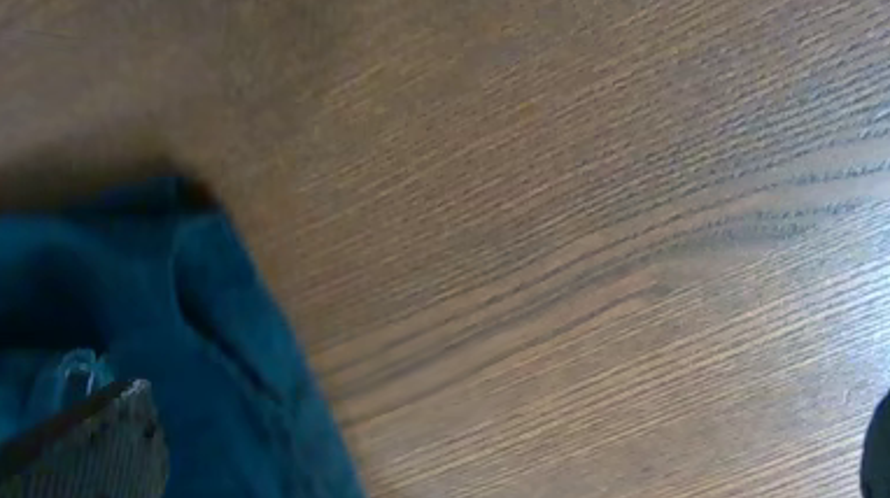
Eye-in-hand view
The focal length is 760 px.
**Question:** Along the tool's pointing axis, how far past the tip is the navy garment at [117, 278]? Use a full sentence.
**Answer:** Projected onto the approach axis, the distance from the fingertips to the navy garment at [117, 278] comes to 14.6 centimeters.

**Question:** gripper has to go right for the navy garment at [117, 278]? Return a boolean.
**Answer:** false

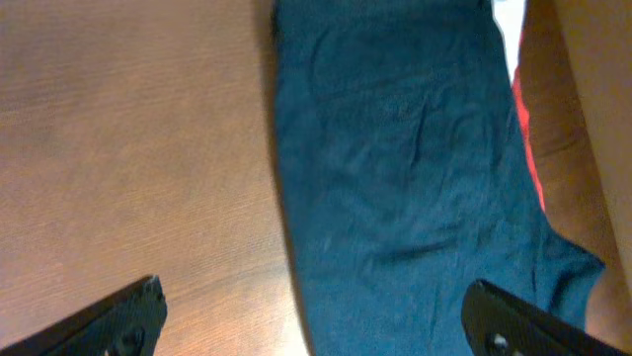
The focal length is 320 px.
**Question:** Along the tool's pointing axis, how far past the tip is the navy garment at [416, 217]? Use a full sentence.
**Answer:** Projected onto the approach axis, the distance from the fingertips to the navy garment comes to 20.5 centimeters.

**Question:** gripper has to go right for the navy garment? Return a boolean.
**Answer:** true

